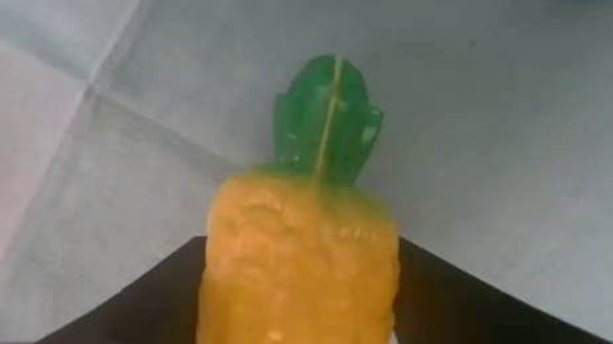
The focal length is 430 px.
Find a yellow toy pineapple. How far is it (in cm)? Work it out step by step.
Pixel: (298, 287)
Endpoints: (209, 225), (396, 249)
Span in pixels = √((396 − 209)² + (249 − 225)²) = 189 px
True span ≈ 3.8 cm
Depth = focal length × true span ÷ span in pixels = 430 × 3.8 ÷ 189 = 8.6 cm
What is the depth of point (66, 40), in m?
0.12
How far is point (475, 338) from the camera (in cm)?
6.6
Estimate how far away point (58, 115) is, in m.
0.12
